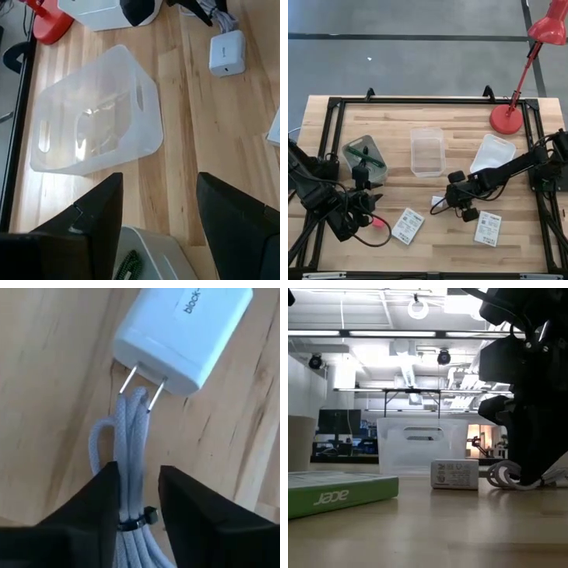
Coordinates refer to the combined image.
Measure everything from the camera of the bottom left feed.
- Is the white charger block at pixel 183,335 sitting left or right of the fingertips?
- right
